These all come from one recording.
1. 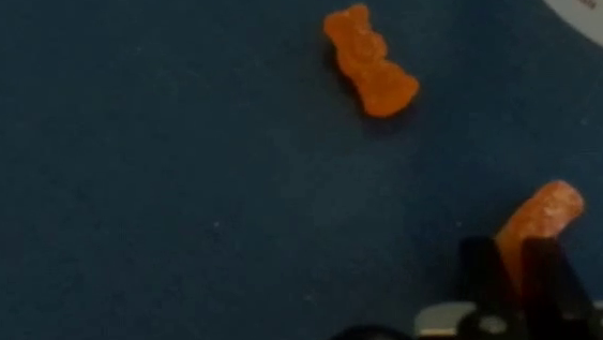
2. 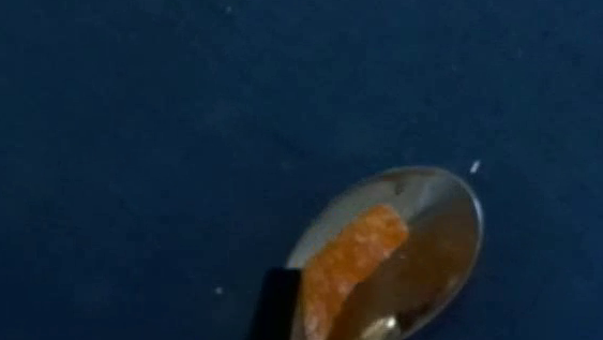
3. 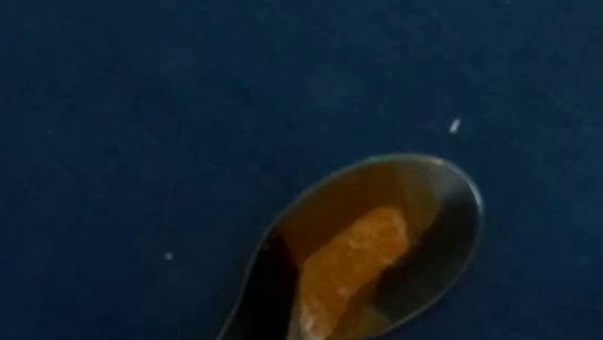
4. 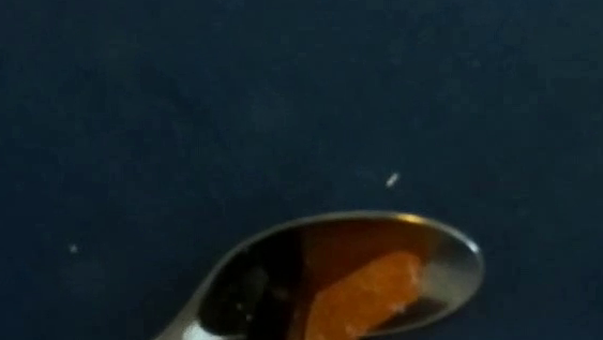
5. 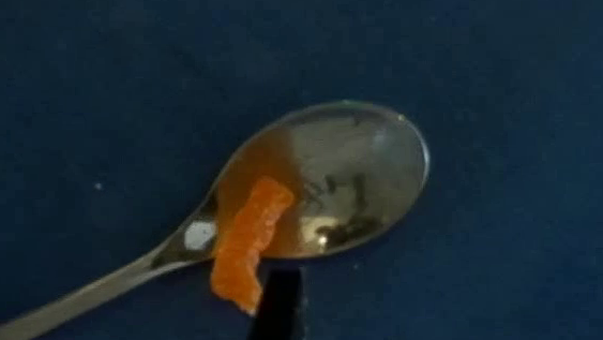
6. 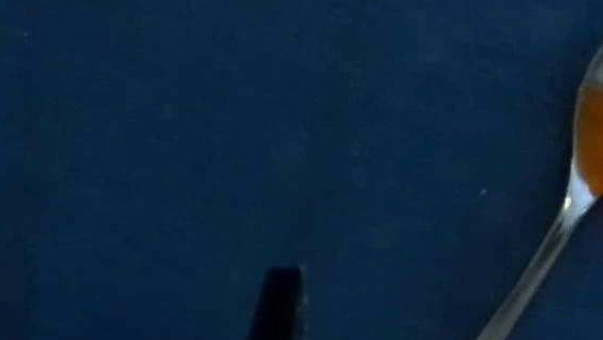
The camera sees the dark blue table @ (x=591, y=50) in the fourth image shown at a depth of 15 cm.
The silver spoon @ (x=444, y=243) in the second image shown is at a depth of 17 cm.
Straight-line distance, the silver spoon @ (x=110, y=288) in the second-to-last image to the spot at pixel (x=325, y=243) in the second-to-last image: 5 cm.
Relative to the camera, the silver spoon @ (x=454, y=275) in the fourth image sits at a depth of 16 cm.
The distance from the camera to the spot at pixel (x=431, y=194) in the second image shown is 18 cm.
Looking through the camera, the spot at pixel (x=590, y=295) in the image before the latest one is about 19 cm away.
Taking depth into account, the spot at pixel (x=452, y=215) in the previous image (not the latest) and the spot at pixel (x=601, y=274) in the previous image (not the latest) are 4 cm apart.
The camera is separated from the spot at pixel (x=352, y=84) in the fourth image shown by 16 cm.
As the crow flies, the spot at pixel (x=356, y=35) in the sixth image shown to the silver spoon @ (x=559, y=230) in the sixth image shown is 8 cm.
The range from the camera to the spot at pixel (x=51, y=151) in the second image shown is 19 cm.
